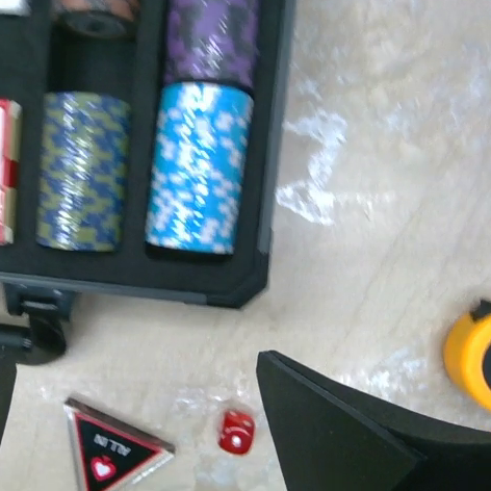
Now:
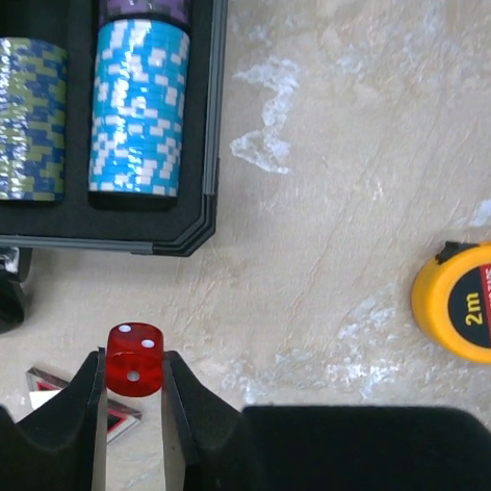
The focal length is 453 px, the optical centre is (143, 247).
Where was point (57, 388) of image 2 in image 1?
[95, 420]
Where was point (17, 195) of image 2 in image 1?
[78, 245]
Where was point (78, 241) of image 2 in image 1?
[133, 289]
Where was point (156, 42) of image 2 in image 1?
[224, 106]
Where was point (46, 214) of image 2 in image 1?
[102, 261]
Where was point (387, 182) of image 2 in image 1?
[426, 238]
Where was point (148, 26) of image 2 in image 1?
[216, 91]
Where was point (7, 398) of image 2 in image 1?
[42, 426]
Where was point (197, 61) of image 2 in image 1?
[258, 123]
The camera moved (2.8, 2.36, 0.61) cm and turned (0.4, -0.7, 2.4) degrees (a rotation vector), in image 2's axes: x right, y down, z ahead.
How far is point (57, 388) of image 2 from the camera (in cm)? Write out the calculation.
Match in image 1: (95, 420)
Lens distortion: small
Corrected for the turn = (95, 420) rotated by (-0.4, 0.7, -2.4) degrees = (108, 425)
Shift in x = 108 - 57 = 51 px
Pixels from centre = 108 - 143 = -35 px
Depth = (focal length × move right - pixels from centre × move ahead) / shift = (453 × 2.8 - (-35) × 0.61) / 51 = (1268.4 - (-21.35)) / 51 = 1289.75 / 51 = 25.3 cm
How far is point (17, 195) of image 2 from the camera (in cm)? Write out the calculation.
Match in image 1: (78, 245)
Lens distortion: small
Corrected for the turn = (78, 245) rotated by (-0.4, 0.7, -2.4) degrees = (84, 251)
Shift in x = 84 - 17 = 67 px
Pixels from centre = 84 - 143 = -59 px
Depth = (focal length × move right - pixels from centre × move ahead) / shift = (453 × 2.8 - (-59) × 0.61) / 67 = (1268.4 - (-35.99)) / 67 = 1304.39 / 67 = 19.5 cm
